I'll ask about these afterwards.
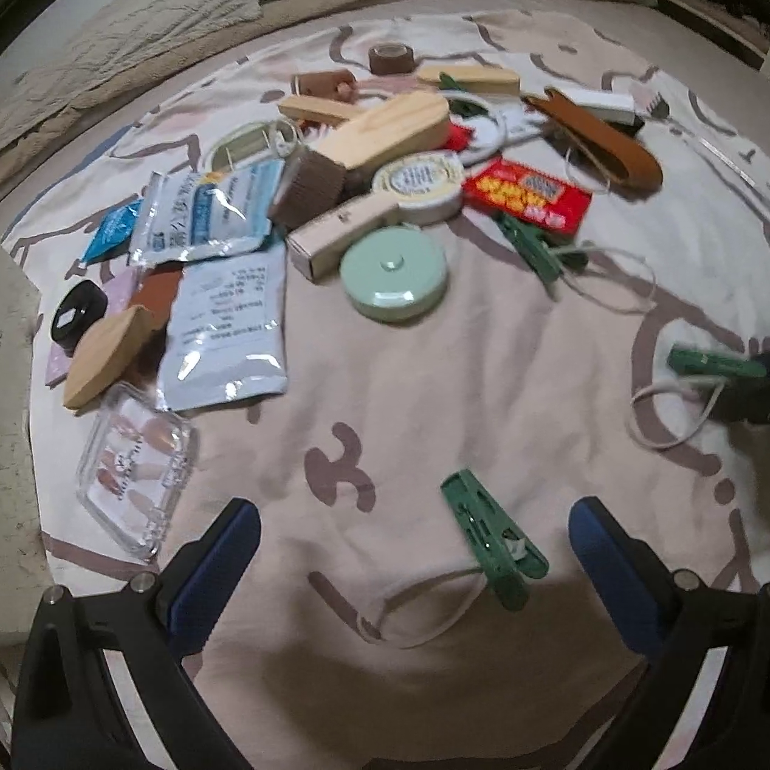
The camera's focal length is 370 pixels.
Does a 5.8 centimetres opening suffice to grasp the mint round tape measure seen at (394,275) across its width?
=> yep
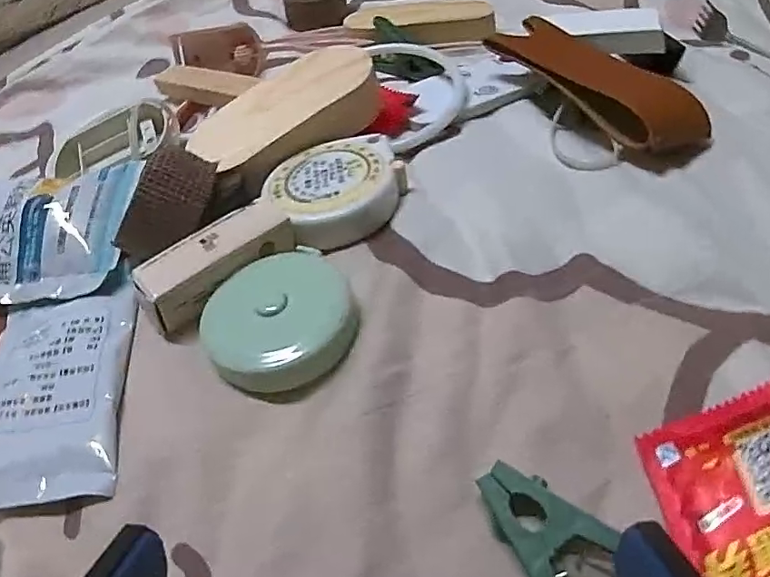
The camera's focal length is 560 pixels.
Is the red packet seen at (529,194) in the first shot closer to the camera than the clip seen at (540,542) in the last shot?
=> nope
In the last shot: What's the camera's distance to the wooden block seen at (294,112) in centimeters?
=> ~20 centimetres
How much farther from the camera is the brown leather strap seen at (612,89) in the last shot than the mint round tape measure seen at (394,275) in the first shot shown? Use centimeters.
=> 4 centimetres
